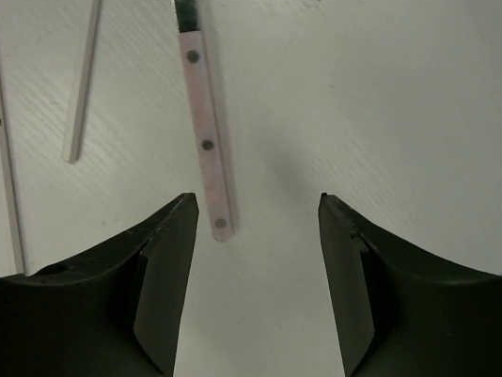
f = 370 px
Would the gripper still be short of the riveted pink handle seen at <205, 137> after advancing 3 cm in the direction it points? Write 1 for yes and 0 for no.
1
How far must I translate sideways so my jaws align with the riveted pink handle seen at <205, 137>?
Left 2.8 cm.
